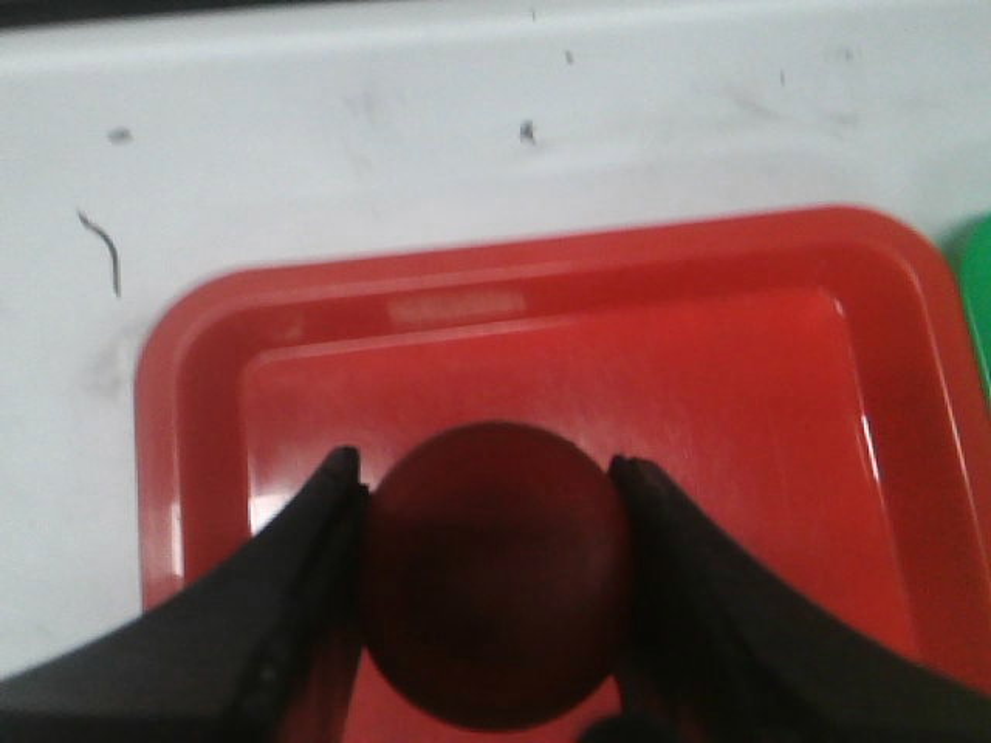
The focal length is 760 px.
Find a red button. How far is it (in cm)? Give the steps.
Location: (499, 575)
Opposite edges: (358, 576), (629, 576)
Span in pixels = 629 - 358 = 271 px
Actual span ≈ 3.6 cm
Depth = focal length * actual span / span in pixels = 760 * 3.6 / 271 = 10.1 cm
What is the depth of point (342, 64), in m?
0.283
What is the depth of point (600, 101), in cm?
28.7
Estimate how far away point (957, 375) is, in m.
0.244
